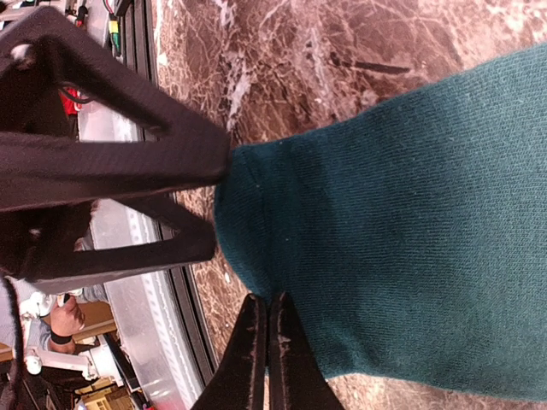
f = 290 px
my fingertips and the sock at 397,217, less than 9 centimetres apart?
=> Yes.
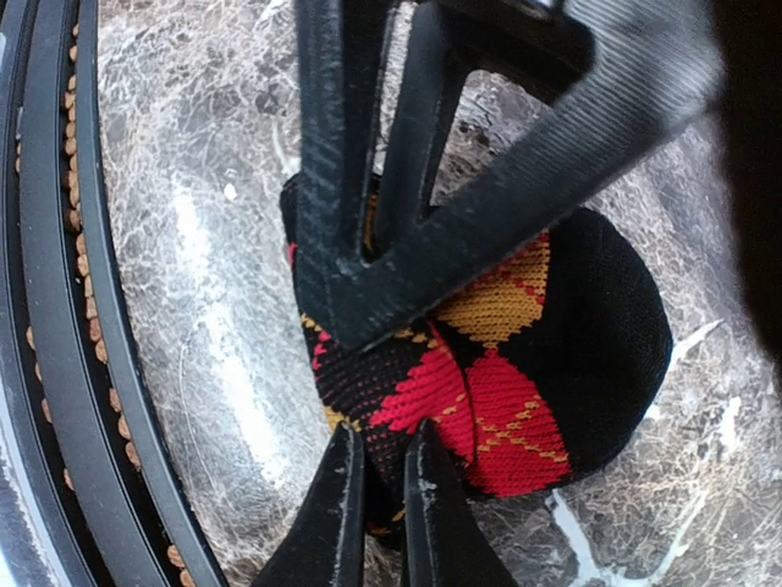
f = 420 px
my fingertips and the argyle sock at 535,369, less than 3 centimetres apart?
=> No.
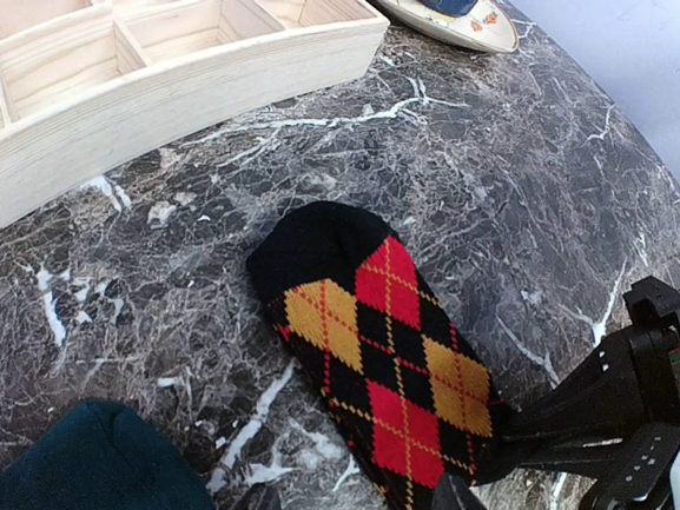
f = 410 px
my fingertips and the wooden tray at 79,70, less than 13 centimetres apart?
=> No.
